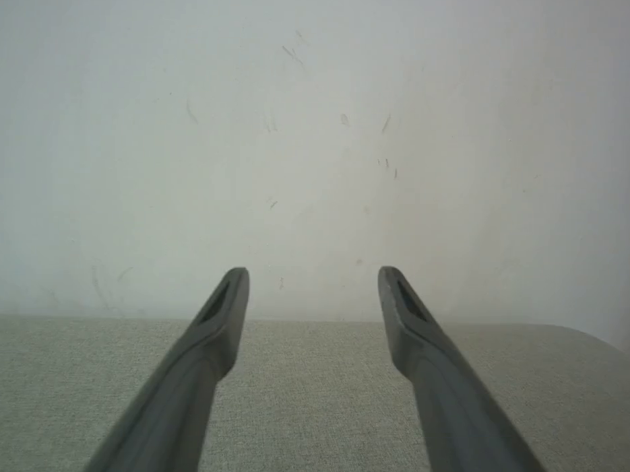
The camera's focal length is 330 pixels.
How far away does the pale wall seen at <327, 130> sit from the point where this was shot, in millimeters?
457 mm
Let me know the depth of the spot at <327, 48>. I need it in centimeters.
41.8 cm
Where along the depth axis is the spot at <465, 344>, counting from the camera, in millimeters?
407 mm
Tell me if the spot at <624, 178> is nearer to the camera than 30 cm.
No
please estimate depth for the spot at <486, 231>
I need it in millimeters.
579 mm
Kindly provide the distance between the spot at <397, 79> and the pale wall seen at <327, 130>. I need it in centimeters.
12.1 cm
